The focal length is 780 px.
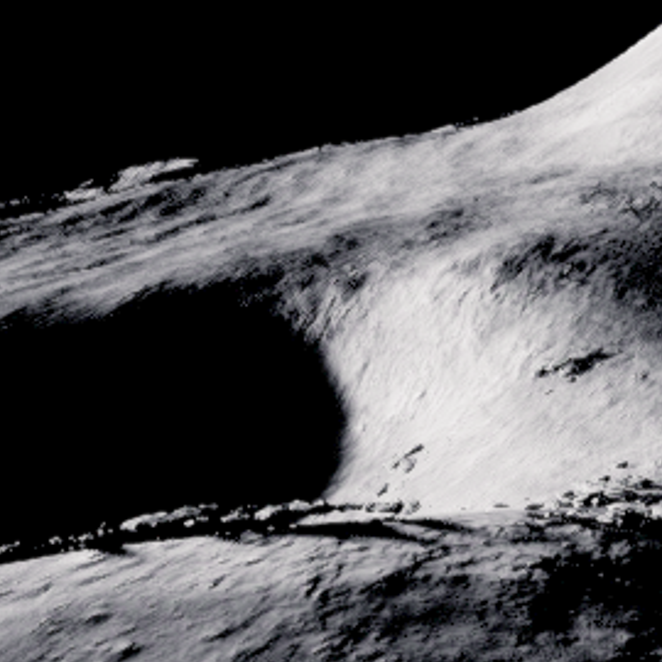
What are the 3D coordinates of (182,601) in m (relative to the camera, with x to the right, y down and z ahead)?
(-3.16, 5.59, 16.04)

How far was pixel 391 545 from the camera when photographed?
19.3m

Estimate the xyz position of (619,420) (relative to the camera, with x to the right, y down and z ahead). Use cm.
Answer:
(1758, 575, 5663)

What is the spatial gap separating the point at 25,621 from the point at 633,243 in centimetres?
7508

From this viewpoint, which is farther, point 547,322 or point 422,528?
point 547,322

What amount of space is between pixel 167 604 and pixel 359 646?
4.05 meters

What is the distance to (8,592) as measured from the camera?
677 inches

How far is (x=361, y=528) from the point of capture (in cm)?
2064

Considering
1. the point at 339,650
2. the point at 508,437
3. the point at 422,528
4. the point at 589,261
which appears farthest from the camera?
the point at 589,261

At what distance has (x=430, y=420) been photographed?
71.0 metres

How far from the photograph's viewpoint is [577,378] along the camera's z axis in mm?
64590

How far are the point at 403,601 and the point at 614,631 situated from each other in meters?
3.61

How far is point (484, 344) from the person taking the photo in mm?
74715

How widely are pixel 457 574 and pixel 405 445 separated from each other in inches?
2084

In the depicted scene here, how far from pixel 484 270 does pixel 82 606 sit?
71.4 metres

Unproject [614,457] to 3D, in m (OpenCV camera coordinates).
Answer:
(15.48, 7.29, 50.78)

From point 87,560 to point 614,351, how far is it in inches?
2137

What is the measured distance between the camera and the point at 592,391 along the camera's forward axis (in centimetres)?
6225

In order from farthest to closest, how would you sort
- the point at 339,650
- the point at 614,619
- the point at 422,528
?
1. the point at 422,528
2. the point at 614,619
3. the point at 339,650

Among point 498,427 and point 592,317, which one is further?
point 592,317

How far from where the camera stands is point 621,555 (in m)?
20.3

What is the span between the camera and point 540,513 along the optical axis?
2593cm

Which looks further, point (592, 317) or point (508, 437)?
point (592, 317)
